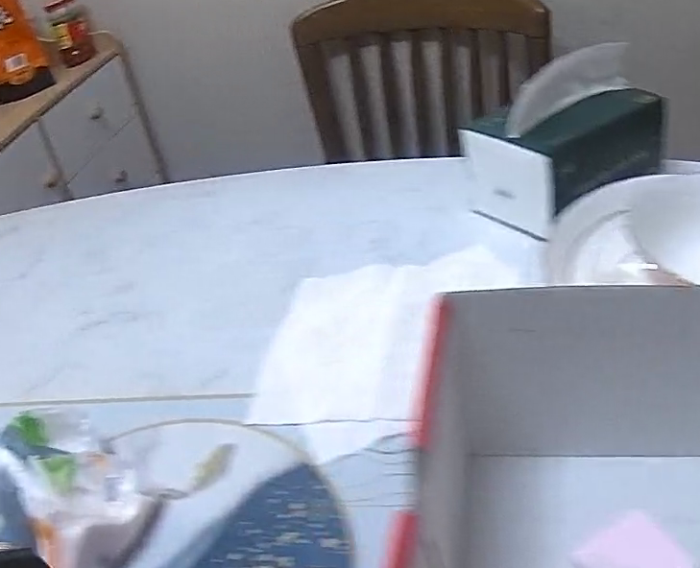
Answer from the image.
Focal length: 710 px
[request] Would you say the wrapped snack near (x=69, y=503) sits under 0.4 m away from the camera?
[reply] yep
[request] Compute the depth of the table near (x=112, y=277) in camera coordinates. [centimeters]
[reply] 61.0
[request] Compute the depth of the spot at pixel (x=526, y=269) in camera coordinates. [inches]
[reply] 19.2
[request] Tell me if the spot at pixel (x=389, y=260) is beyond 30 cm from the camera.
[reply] yep
